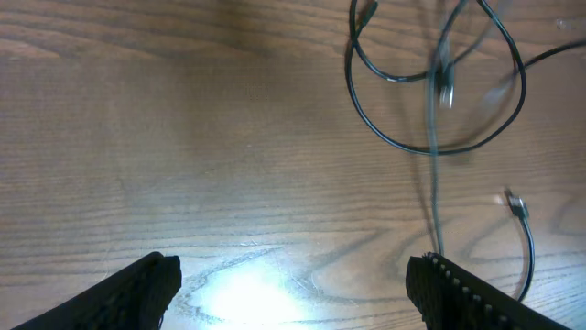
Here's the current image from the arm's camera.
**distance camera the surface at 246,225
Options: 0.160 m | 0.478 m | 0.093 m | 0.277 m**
0.277 m

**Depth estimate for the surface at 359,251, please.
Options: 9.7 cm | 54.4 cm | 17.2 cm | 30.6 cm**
30.6 cm

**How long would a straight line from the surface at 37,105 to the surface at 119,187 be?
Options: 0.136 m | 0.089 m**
0.089 m

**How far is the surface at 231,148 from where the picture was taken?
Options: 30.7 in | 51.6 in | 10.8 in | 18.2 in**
10.8 in

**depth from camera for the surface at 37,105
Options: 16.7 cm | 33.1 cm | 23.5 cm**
23.5 cm

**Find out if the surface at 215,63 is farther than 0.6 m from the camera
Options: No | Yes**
No

